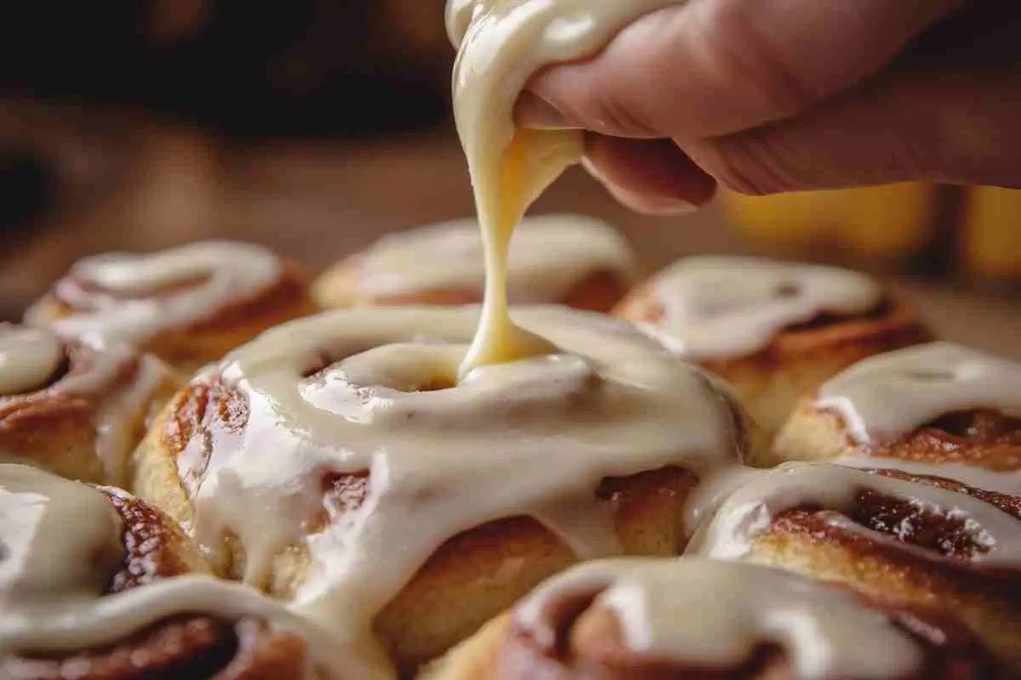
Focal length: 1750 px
how big is the cinnamon roll at pixel (430,466) lengthwise
A rough figure will do. Reply in plain English. -> around 9 centimeters
